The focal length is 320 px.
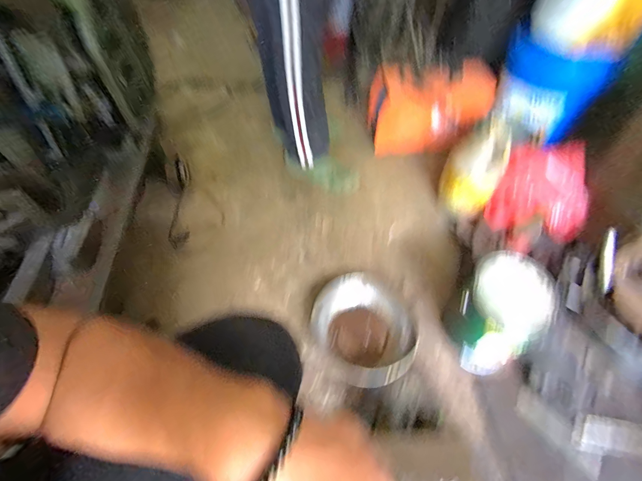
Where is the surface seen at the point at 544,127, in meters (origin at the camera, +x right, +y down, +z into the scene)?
(0.725, -0.366, 1.031)

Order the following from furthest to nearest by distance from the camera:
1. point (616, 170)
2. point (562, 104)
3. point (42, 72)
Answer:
point (562, 104)
point (616, 170)
point (42, 72)

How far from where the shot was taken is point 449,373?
2.417 feet

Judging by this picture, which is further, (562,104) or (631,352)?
(562,104)

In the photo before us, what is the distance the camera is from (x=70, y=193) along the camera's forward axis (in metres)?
0.762

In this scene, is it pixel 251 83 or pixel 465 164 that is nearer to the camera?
pixel 465 164

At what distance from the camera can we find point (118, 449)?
0.724 ft

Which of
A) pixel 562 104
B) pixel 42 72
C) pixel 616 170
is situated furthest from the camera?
pixel 562 104

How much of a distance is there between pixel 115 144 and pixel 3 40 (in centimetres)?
27.4

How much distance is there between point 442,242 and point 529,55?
69.5 cm

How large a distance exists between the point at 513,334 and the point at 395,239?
42.0 cm

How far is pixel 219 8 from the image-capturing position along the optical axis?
1431 mm

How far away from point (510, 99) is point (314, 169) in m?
0.680

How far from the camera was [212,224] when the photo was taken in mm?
1042

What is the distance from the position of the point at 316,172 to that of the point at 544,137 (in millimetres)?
751

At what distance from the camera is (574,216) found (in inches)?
36.22

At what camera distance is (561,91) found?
3.377 feet

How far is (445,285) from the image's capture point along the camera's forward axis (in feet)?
2.842

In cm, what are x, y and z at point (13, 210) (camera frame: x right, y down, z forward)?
(-57.1, -5.6, 59.0)

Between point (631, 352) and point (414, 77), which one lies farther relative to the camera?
point (414, 77)

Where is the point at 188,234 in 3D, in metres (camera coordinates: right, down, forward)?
(-0.427, -0.019, 1.028)

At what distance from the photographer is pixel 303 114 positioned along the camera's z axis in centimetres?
101.3

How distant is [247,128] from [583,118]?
4.777 ft
